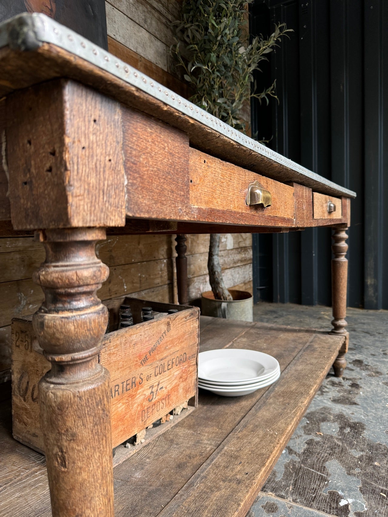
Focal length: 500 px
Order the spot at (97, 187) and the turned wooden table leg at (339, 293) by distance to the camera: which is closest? The spot at (97, 187) is the nearer one.
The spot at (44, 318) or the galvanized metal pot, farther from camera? The galvanized metal pot sits farther back.
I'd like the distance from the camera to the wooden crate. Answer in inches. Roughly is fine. Approximately 42in.
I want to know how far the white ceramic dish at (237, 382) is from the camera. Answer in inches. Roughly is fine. Roughly 51in.
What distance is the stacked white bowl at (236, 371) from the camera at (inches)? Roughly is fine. About 58in.
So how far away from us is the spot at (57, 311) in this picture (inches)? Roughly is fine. Looks like 29in.
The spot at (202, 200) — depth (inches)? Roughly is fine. I'd say 36in.
